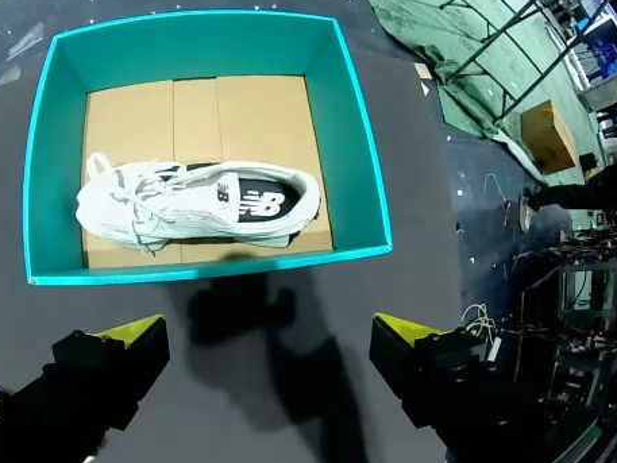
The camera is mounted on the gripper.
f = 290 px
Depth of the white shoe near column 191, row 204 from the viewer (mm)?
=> about 265 mm
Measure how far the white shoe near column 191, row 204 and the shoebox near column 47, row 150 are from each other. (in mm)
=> about 187 mm
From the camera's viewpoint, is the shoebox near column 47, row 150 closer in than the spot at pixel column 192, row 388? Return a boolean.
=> true
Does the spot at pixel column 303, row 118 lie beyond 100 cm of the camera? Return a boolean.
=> false
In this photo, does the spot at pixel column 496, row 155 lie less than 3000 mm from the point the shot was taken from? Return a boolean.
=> true
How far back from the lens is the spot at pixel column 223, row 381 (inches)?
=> about 13.7 in
